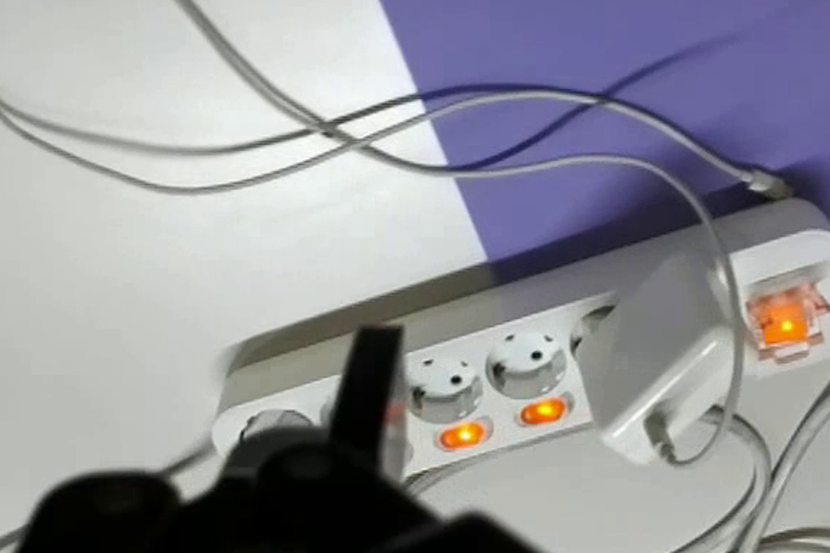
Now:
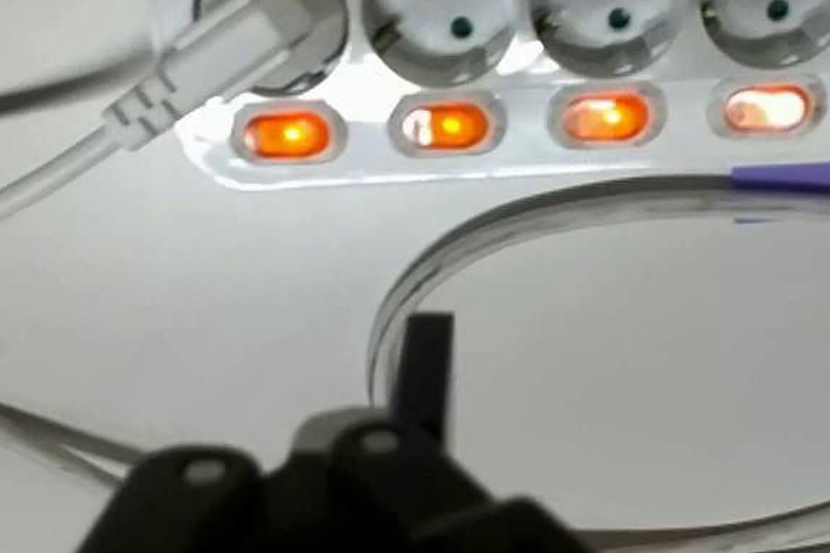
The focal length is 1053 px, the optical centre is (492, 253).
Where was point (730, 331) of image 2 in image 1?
[580, 485]
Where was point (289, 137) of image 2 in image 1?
hidden
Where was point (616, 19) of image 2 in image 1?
[454, 380]
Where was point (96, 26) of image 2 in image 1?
[185, 438]
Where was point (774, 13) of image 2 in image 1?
[535, 357]
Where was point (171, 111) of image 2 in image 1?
hidden
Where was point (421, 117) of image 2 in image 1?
hidden
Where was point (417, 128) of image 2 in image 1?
hidden
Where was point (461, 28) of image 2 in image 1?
hidden
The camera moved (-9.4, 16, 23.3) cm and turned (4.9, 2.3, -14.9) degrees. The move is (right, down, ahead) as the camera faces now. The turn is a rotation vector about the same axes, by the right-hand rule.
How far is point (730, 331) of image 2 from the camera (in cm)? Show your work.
Match in image 1: (580, 485)
Lens distortion: small
Without the rotation = (580, 485) rotated by (-4.9, -2.3, 14.9) degrees = (464, 590)
Shift in x = 464 - 730 = -266 px
Pixels from centre = 464 - 492 = -28 px
Depth = (focal length * move right - pixels from centre * move ahead) / shift = (1053 * (-9.4) - (-28) * 23.3) / (-266) = (-9898.2 - (-652.4)) / (-266) = -9245.8 / (-266) = 34.8 cm
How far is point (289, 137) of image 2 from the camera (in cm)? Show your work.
Match in image 1: hidden, so can't triangulate
Estimated depth ~ 28.0 cm
